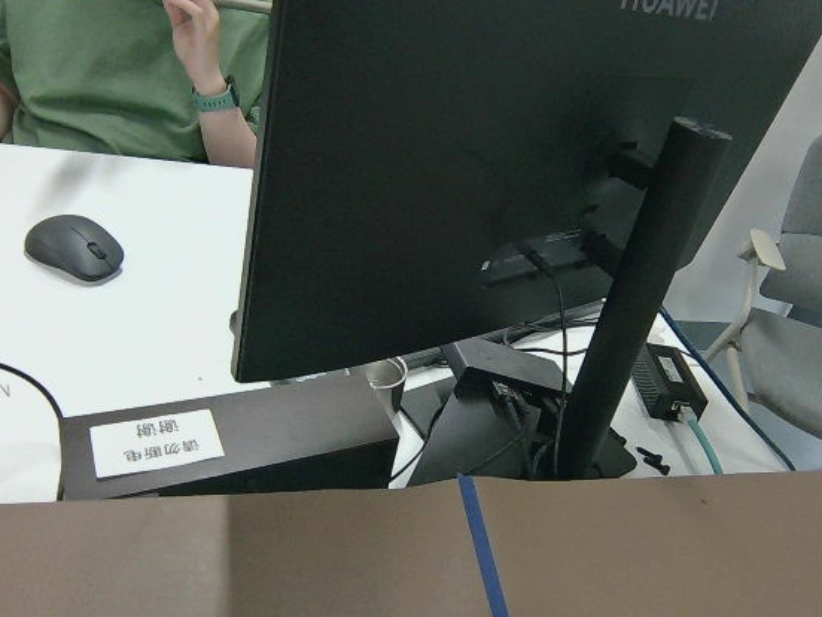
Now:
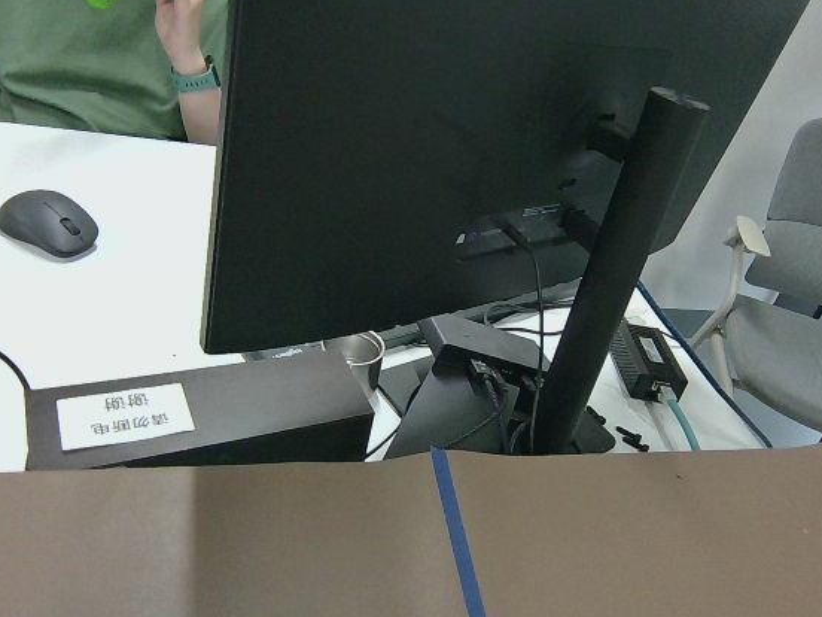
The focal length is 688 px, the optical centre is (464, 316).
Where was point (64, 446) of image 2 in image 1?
[99, 473]
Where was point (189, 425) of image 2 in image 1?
[219, 451]
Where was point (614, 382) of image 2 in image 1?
[633, 402]
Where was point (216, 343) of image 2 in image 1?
[249, 372]
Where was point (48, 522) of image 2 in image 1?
[87, 552]
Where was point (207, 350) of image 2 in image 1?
[239, 379]
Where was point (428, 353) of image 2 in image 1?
[449, 374]
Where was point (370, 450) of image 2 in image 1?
[394, 474]
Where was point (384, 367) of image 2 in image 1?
[407, 389]
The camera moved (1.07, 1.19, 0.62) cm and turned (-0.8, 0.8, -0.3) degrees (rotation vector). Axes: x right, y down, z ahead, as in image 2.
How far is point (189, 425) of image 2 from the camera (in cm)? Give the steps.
Match in image 1: (219, 451)
Lens distortion: small
Corrected for the turn = (219, 451) rotated by (0.8, -0.8, 0.3) degrees = (208, 440)
Disparity in x = 208 - 189 = 19 px
Pixels from centre = 208 - 464 = -256 px
Depth = (focal length * move right - pixels from centre * move ahead) / disparity = (688 * 1.07 - (-256) * 0.62) / 19 = (736.16 - (-158.72)) / 19 = 894.88 / 19 = 47.1 cm
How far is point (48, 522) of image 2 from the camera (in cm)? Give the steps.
Match in image 1: (87, 552)
Lens distortion: small
Corrected for the turn = (87, 552) rotated by (0.8, -0.8, 0.3) degrees = (75, 541)
Disparity in x = 75 - 48 = 27 px
Pixels from centre = 75 - 464 = -389 px
Depth = (focal length * move right - pixels from centre * move ahead) / disparity = (688 * 1.07 - (-389) * 0.62) / 27 = (736.16 - (-241.18)) / 27 = 977.34 / 27 = 36.2 cm
